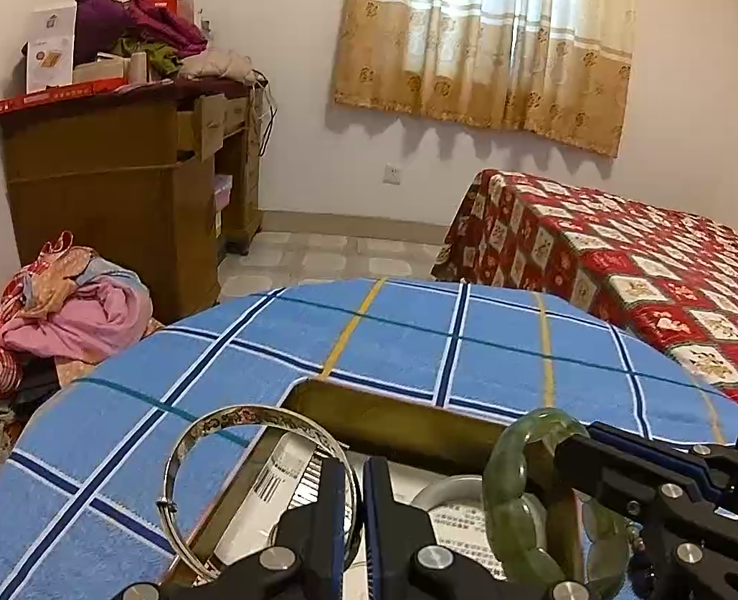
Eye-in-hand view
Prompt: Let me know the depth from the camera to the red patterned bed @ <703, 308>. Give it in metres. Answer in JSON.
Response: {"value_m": 0.520}

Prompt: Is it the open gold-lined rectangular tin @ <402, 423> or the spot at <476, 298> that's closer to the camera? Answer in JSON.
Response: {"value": "open gold-lined rectangular tin @ <402, 423>"}

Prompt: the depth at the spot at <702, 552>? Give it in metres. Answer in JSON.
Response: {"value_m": 0.067}

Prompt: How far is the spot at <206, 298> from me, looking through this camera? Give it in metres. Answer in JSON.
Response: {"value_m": 1.367}

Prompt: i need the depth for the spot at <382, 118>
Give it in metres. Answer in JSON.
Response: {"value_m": 2.036}

